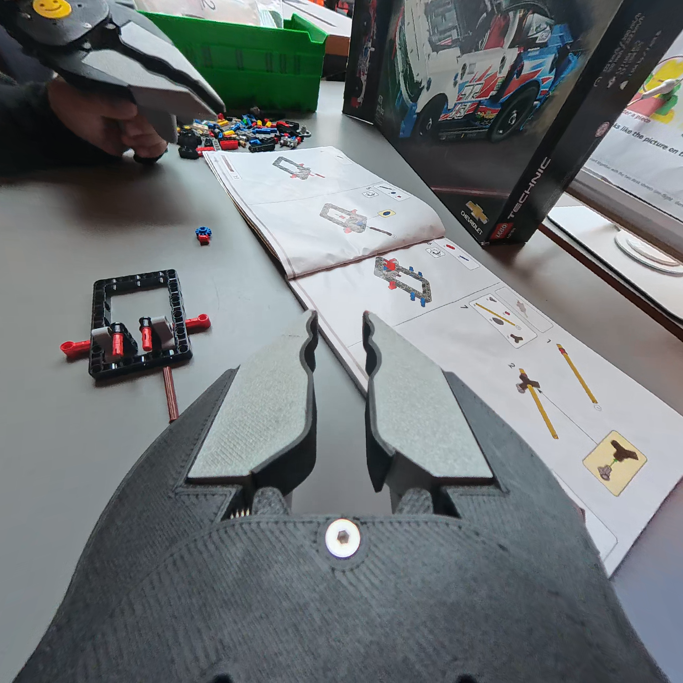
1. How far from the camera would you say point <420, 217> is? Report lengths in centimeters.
31.4 centimeters.
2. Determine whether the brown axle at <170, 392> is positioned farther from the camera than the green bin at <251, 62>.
No.
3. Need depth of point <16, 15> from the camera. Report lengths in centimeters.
22.5 centimeters.
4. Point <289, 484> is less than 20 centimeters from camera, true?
Yes.
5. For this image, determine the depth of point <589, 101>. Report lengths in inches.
9.0 inches.
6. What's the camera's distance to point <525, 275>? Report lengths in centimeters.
30.5 centimeters.
